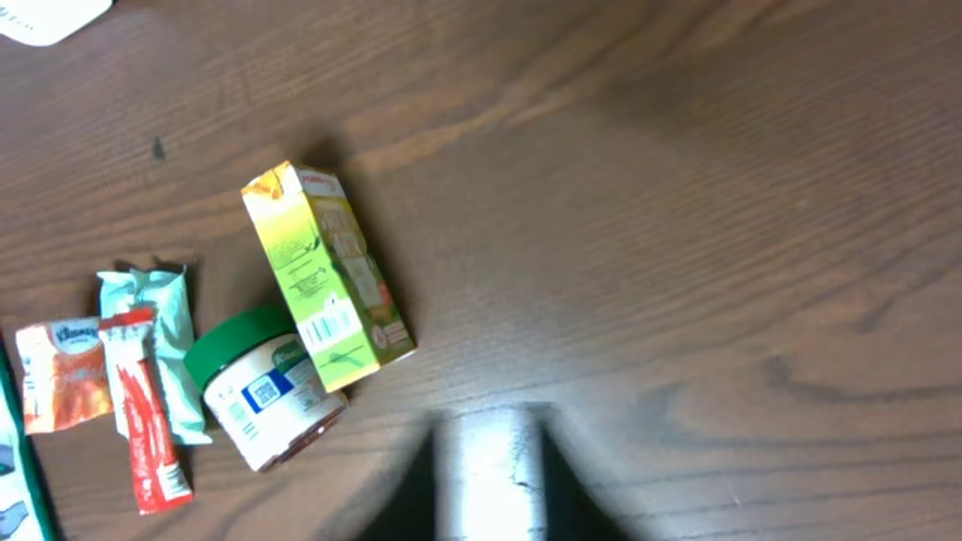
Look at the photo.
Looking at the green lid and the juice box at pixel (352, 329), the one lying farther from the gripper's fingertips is the green lid.
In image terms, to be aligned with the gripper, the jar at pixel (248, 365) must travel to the right.
